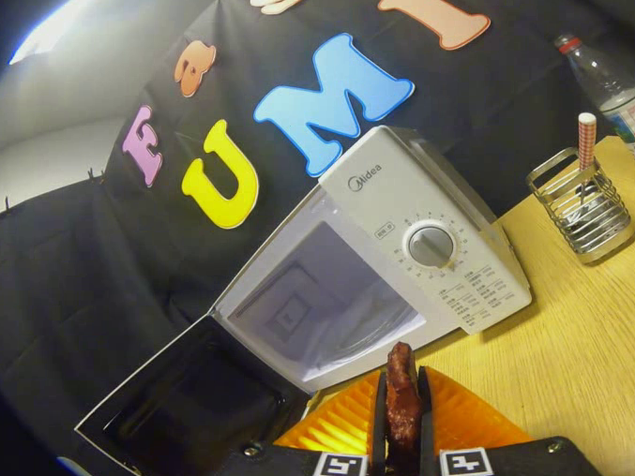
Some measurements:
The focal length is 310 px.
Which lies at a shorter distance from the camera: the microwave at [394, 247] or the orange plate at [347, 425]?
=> The orange plate.
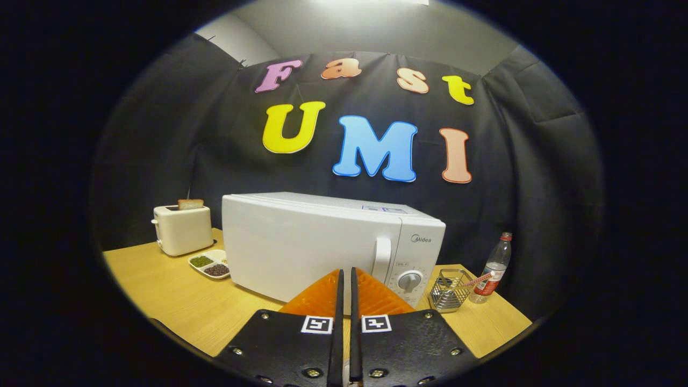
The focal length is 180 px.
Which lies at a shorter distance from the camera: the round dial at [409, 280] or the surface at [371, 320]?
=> The surface at [371, 320].
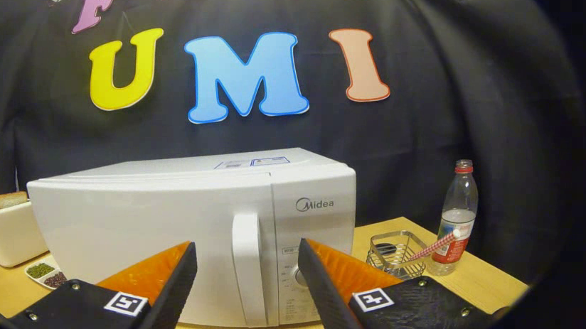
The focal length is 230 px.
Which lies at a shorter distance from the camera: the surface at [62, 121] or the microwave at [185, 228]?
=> The microwave at [185, 228].
